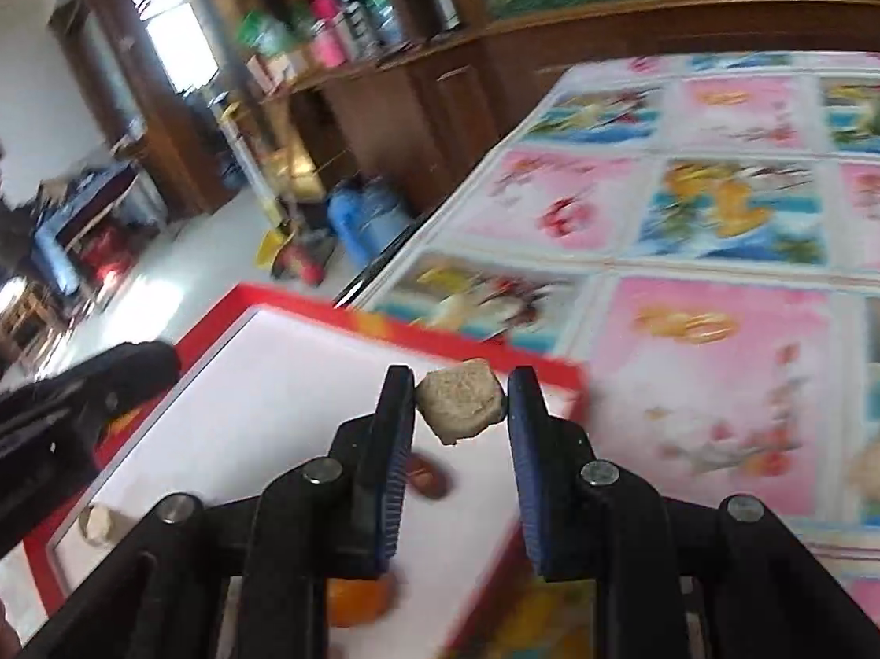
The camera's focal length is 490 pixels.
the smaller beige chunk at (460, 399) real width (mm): 20
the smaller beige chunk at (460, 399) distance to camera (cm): 11.4
